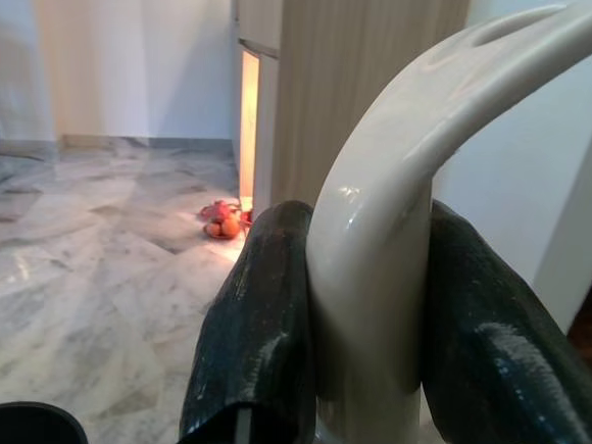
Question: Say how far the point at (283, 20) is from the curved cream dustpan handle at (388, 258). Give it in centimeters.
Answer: Around 93.4 centimeters

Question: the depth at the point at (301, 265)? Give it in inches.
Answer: Around 2.5 inches

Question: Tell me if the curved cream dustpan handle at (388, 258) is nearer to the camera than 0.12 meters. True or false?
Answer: True

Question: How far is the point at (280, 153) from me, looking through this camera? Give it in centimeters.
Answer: Around 101.8 centimeters

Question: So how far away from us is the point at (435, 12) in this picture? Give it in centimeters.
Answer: Around 90.8 centimeters

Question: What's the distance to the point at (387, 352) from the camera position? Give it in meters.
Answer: Around 0.065 meters

